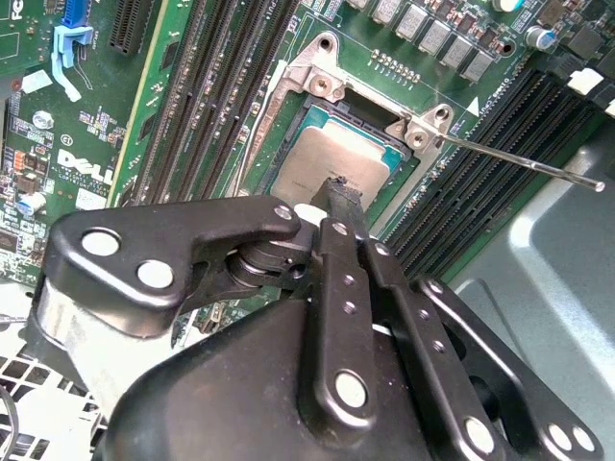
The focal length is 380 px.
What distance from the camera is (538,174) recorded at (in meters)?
0.17

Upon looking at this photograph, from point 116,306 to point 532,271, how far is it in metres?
0.17

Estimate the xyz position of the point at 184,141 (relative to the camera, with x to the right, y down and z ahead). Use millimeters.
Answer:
(-53, -37, 163)

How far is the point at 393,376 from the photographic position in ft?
0.27

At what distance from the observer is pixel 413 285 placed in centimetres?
12.0

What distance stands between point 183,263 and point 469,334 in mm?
80

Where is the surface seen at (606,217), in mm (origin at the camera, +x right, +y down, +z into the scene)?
(120, -4, 150)

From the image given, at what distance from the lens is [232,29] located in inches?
5.49

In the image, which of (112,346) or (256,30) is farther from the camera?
(256,30)

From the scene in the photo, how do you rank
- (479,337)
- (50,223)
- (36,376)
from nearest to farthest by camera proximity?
(479,337) → (50,223) → (36,376)

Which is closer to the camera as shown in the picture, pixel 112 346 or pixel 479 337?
pixel 112 346

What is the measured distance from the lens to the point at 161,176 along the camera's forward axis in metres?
0.17

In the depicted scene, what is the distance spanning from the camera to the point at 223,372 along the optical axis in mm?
62

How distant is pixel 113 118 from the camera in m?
0.16

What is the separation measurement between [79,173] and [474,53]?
177 millimetres

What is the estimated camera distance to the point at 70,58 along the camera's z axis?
0.14m

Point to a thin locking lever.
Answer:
(519, 163)

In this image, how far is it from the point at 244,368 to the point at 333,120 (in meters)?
0.12
